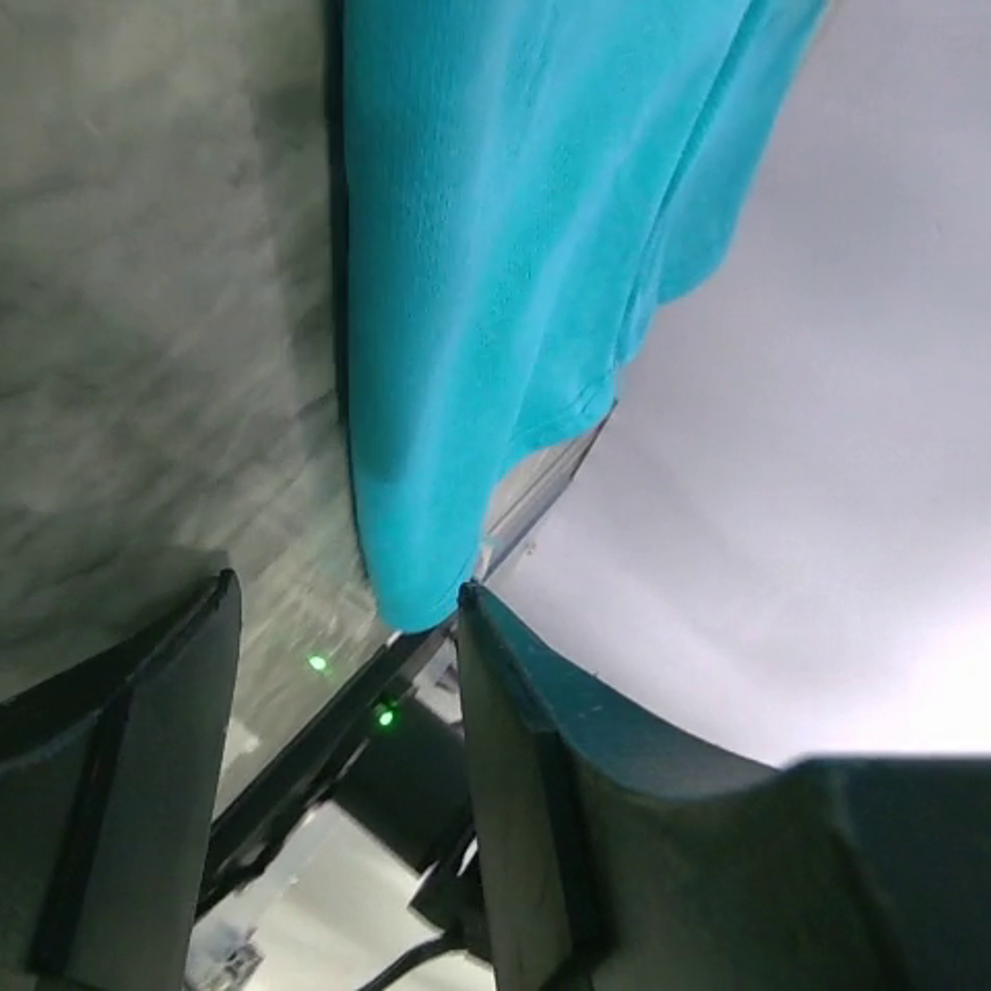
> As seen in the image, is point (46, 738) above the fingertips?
no
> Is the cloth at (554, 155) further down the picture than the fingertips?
no
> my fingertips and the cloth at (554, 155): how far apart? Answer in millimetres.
roughly 86mm
